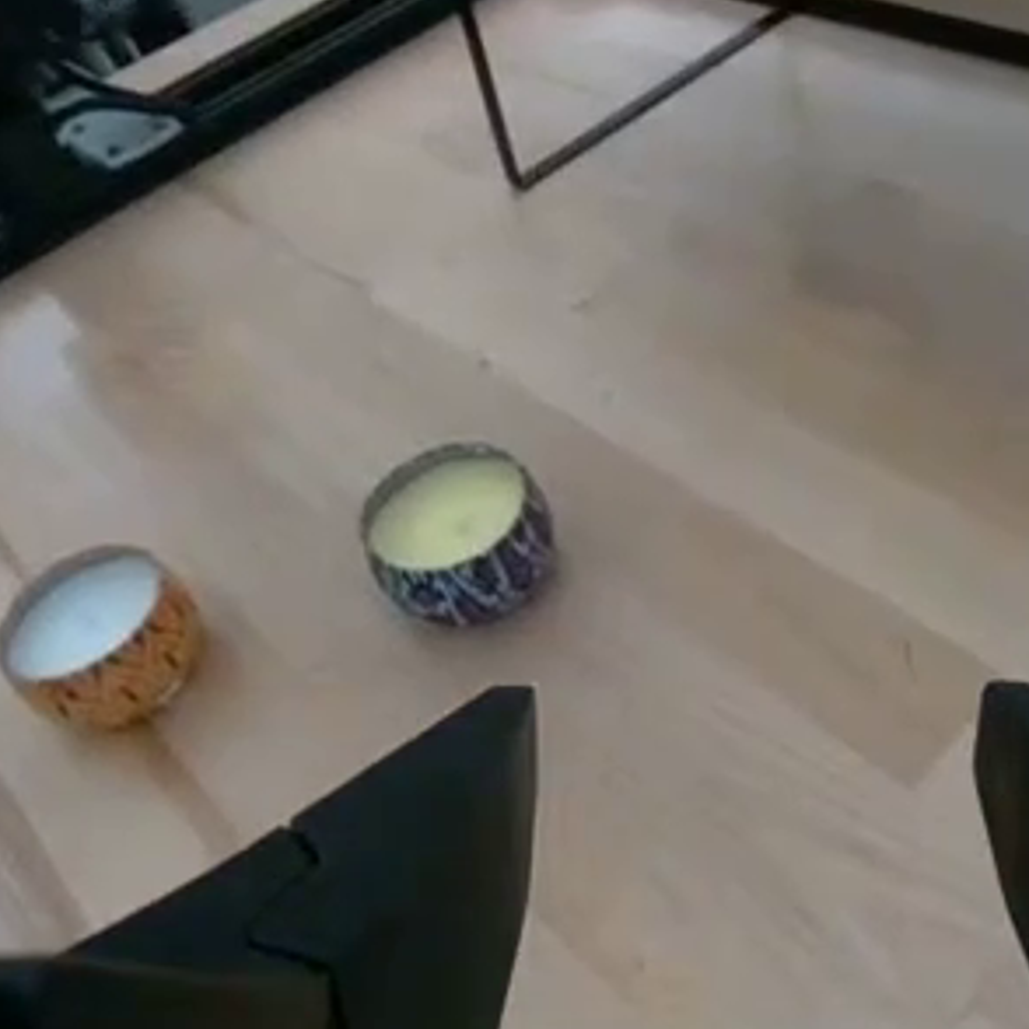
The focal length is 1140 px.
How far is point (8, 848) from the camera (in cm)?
36.0
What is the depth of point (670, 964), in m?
0.294
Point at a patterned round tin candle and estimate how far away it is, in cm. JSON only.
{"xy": [456, 526], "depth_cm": 37.7}
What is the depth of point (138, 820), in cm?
35.7
